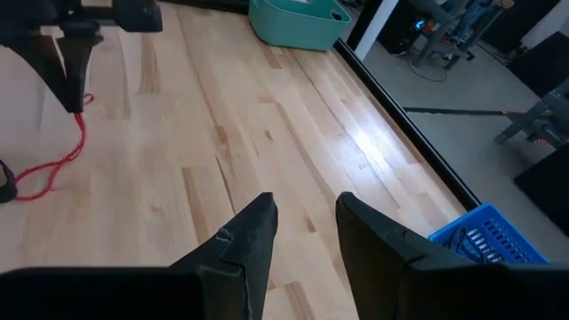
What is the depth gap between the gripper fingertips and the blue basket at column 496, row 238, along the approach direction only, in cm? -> 22.1 centimetres in the pointing direction.
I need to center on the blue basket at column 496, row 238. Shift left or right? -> I'd say right.
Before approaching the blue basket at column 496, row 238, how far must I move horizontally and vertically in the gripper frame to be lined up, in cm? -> Go 27.0 centimetres right and 17.7 centimetres down.
